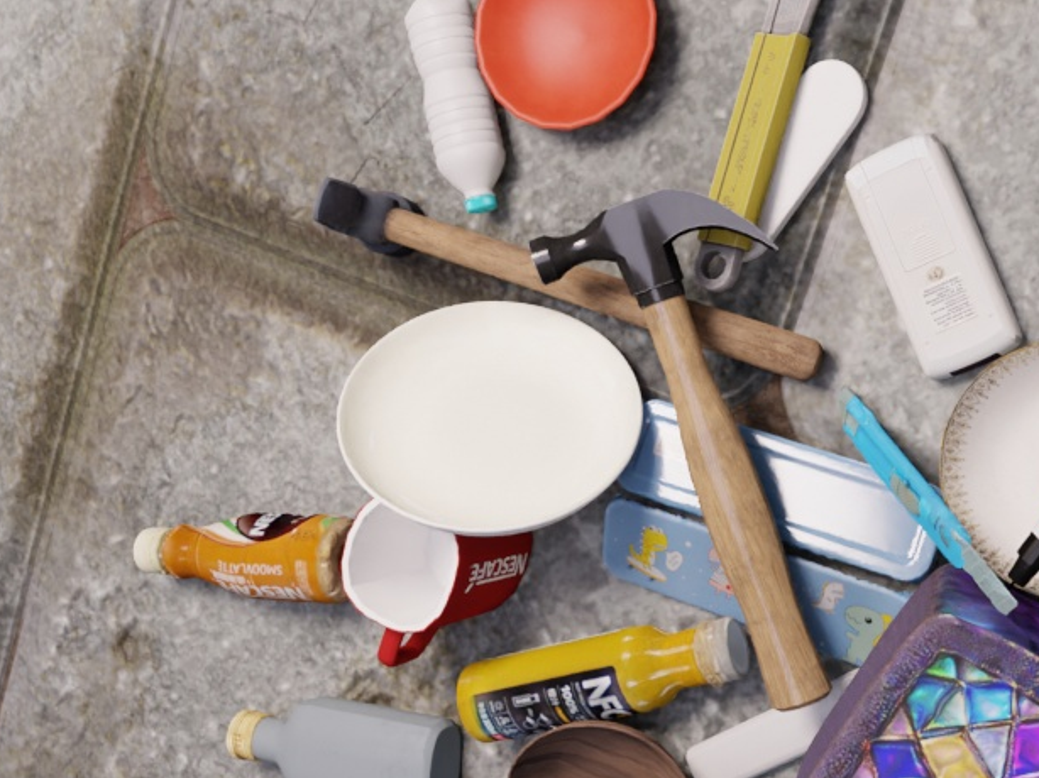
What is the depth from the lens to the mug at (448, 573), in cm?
98.3
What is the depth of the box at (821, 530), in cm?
93.7
